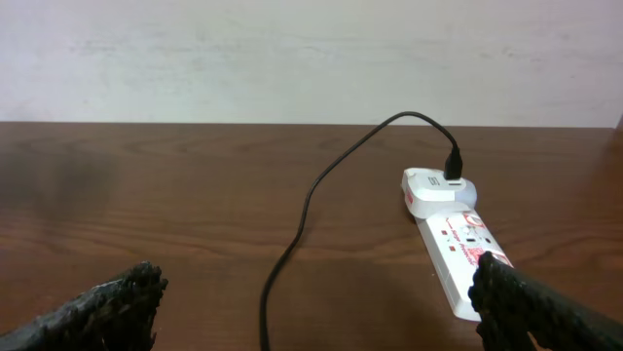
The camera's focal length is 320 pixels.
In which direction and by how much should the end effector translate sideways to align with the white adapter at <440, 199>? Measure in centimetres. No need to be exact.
It's 13 centimetres to the right.
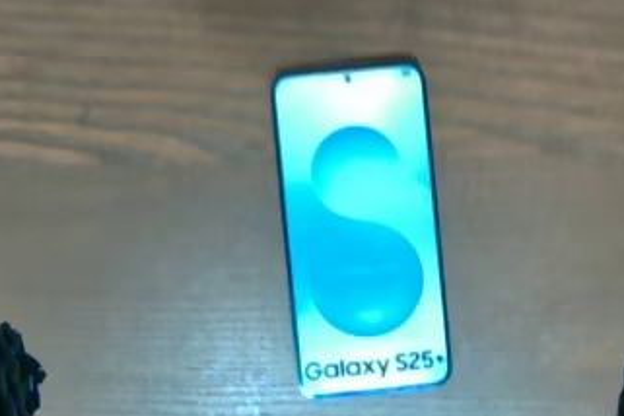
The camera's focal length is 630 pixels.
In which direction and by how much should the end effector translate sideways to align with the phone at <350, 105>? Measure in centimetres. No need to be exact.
It's 1 centimetre to the right.
